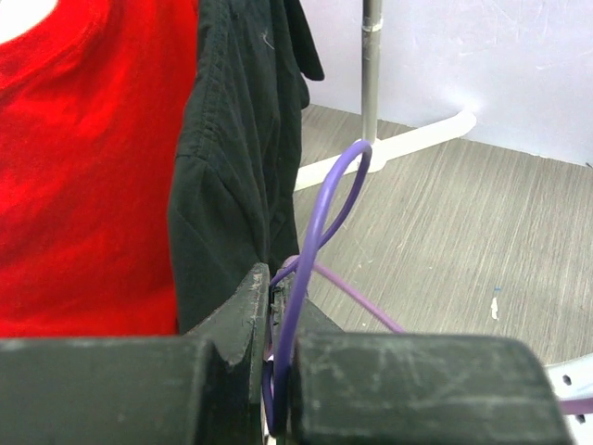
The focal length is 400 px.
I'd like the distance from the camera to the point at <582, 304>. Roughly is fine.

~0.51 m

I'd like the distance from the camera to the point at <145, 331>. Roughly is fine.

~0.39 m

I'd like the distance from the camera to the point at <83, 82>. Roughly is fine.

~0.28 m

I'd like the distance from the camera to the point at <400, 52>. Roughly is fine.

~0.66 m

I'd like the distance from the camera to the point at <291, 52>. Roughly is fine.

~0.54 m

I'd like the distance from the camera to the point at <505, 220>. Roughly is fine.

~0.59 m

